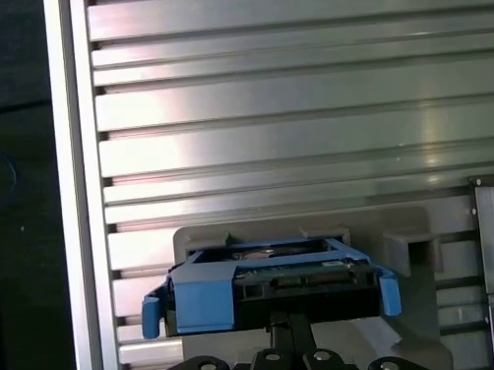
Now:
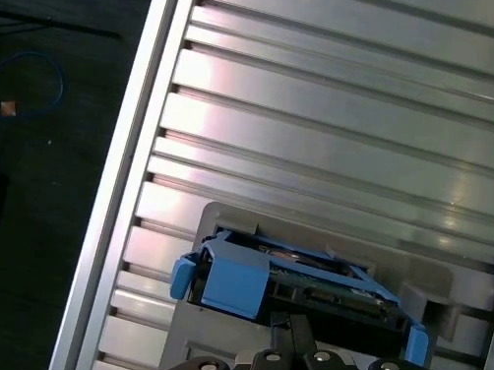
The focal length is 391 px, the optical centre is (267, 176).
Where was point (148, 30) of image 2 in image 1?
[56, 91]
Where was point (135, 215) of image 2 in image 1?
[111, 269]
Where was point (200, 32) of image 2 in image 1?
[106, 75]
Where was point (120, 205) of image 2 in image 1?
[93, 265]
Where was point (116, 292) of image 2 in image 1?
[122, 349]
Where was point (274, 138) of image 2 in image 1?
[214, 147]
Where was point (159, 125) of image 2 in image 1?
[102, 176]
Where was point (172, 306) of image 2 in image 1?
[179, 342]
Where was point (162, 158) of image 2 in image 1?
[117, 206]
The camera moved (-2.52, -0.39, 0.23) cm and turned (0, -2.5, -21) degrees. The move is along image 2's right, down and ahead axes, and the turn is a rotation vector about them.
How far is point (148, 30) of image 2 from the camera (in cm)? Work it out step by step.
Match in image 1: (56, 91)
Lens distortion: small
With the camera's turn undone = (56, 91) rotated by (0, 2.5, 21) degrees = (120, 27)
Disparity in x = 120 − 148 = -28 px
Pixels from centre = 120 − 267 = -147 px
Depth = (focal length × move right − pixels from centre × move ahead) ÷ disparity = (391 × (-2.52) − (-147) × 0.23) ÷ (-28) = (-985.32 − (-33.81)) ÷ (-28) = -951.51 ÷ (-28) = 34.0 cm
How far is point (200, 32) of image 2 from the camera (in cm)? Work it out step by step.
Match in image 1: (106, 75)
Lens distortion: small
With the camera's turn undone = (106, 75) rotated by (0, 2.5, 21) degrees = (171, 29)
Disparity in x = 171 − 200 = -29 px
Pixels from centre = 171 − 267 = -96 px
Depth = (focal length × move right − pixels from centre × move ahead) ÷ disparity = (391 × (-2.52) − (-96) × 0.23) ÷ (-29) = (-985.32 − (-22.08)) ÷ (-29) = -963.24 ÷ (-29) = 33.2 cm
